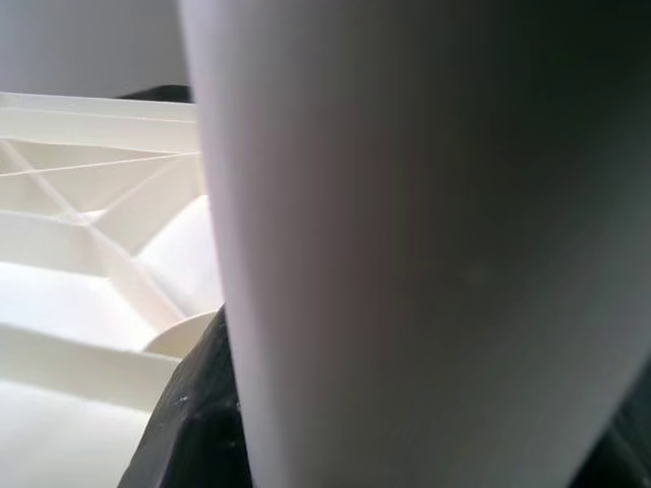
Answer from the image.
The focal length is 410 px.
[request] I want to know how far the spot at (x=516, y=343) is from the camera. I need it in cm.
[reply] 5.9
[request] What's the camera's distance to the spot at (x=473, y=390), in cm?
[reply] 6.2
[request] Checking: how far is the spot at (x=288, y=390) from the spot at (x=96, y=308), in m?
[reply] 0.135
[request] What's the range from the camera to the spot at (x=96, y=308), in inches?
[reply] 6.6
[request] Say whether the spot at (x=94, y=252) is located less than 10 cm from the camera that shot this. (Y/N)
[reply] N
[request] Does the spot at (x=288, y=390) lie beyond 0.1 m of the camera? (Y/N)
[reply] N
